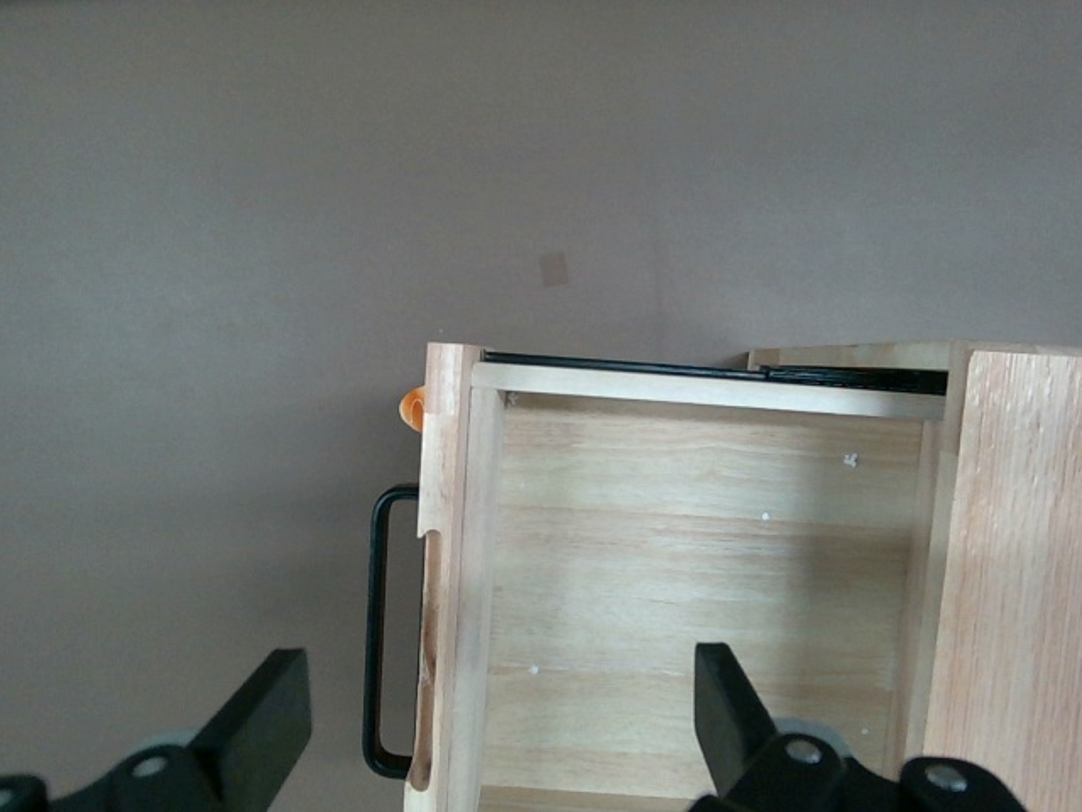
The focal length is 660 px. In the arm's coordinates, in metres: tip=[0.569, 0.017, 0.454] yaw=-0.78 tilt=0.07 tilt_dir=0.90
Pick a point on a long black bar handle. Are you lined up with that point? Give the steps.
Long black bar handle: pixel (384, 762)
Where the gripper would land: (527, 464)
Gap right in the picture ≈ -0.082 m
Gap up in the picture ≈ -0.161 m
Picture right, in the arm's axes = (cos(yaw), sin(yaw)) = (cos(-0.78), sin(-0.78)) = (0.711, -0.703)
Picture up, in the arm's axes = (-sin(yaw), cos(yaw)) = (0.703, 0.711)
Move = gap right × picture right + gap up × picture up = -0.082 × (0.711, -0.703) + (-0.161) × (0.703, 0.711) = (-0.171, -0.057) m
New position = tip + move = (0.569, 0.017) + (-0.171, -0.057) = (0.398, -0.040) m
Length of the move = √((-0.171)² + (-0.057)²) = 0.180 m
Lined up (within 0.02 m)? 0.180 ≥ 0.02, so no
